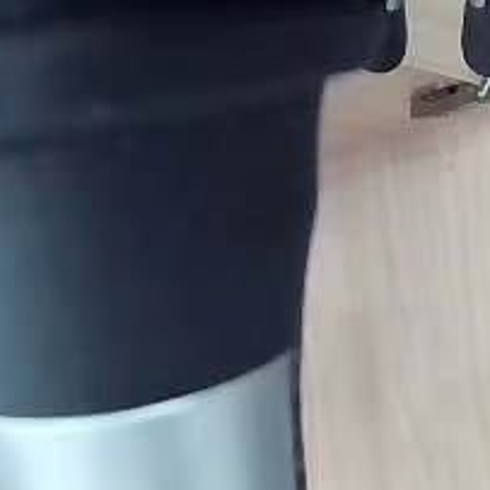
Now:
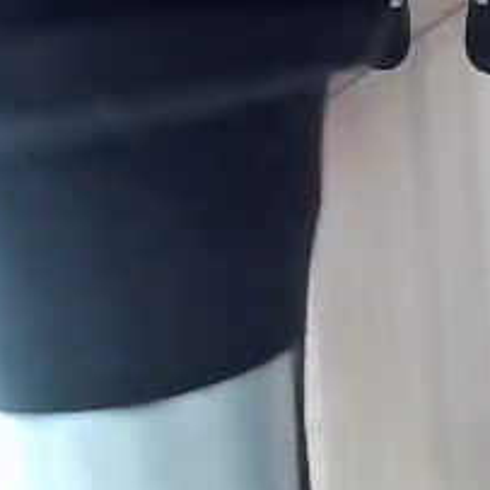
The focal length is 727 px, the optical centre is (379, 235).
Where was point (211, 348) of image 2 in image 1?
on the gripper
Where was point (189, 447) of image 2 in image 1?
on the gripper
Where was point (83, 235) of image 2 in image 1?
on the gripper
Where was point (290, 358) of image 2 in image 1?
on the gripper
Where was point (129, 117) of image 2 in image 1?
on the gripper
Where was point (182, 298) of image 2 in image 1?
on the gripper
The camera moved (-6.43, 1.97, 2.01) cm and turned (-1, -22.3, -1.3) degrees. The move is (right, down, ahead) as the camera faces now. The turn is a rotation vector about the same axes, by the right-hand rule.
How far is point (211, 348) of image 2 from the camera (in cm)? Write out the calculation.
Same point in image 1: it moves with the camera, so can't triangulate
Depth by eye ≈ 6.7 cm
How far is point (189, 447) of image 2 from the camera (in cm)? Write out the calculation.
Same point in image 1: it moves with the camera, so can't triangulate
Depth by eye ≈ 6.8 cm
